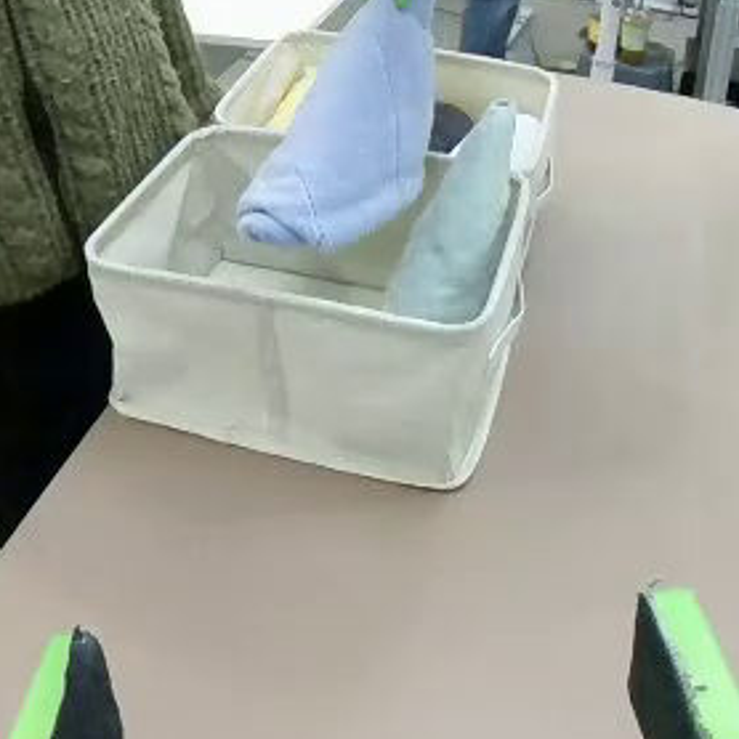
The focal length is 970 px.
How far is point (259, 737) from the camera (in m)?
0.520
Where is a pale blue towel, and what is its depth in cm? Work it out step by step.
Pixel: (442, 283)
Edges: (432, 200), (500, 230)
Size in the image = √((500 - 432)² + (230 - 200)²) = 74 px
Physical size ≈ 5.2 cm
Distance from the camera = focal length × physical size / size in the image = 970 × 5.2 / 74 = 68.2 cm
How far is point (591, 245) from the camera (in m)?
0.879
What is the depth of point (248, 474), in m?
0.675
